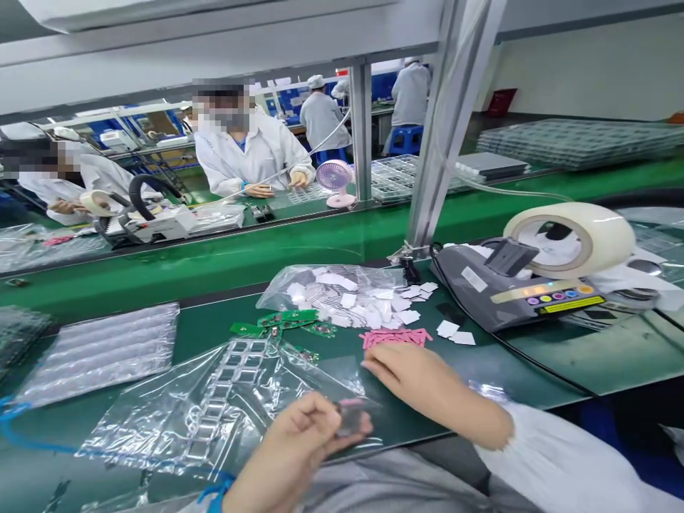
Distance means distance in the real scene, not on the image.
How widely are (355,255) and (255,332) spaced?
66.8 cm

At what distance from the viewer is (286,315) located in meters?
0.440

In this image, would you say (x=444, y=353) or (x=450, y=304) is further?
(x=450, y=304)

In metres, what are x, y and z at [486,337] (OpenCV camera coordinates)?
(0.240, 0.181, 0.394)

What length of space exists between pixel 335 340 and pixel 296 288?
163mm

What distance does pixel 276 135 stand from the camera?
0.953m

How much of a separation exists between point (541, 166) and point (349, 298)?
113.3cm

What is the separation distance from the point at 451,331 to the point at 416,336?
0.196 feet

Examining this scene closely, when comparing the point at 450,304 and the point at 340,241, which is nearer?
the point at 450,304

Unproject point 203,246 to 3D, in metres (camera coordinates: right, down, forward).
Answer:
(-0.518, -0.049, 0.807)

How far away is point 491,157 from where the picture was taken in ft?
3.101

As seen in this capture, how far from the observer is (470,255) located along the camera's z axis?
385 millimetres

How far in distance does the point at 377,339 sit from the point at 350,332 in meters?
0.052

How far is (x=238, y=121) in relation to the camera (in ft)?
2.811

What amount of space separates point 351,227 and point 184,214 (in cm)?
60.4

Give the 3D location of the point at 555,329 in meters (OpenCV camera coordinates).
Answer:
(0.357, 0.163, 0.404)

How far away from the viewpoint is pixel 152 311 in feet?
1.505

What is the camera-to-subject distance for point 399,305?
44.1 centimetres

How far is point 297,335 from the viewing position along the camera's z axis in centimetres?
41.5

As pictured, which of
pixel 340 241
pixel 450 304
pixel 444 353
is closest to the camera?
pixel 444 353

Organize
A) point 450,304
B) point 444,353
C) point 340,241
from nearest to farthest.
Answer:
point 444,353
point 450,304
point 340,241

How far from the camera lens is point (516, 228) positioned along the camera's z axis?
1.114 feet
